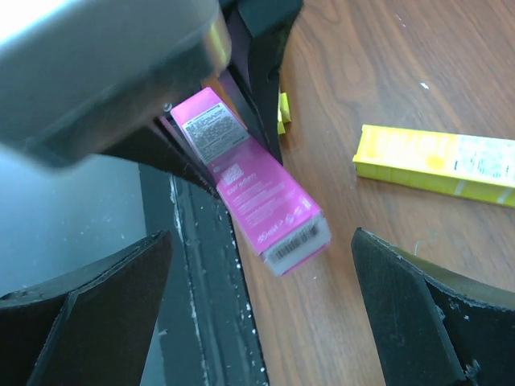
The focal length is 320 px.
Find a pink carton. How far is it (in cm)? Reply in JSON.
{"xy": [283, 224], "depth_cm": 15.3}
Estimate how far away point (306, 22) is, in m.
0.369
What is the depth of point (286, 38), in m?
0.118
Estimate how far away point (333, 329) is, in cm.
28.0
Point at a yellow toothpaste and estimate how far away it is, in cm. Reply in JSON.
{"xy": [467, 166], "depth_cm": 23.6}
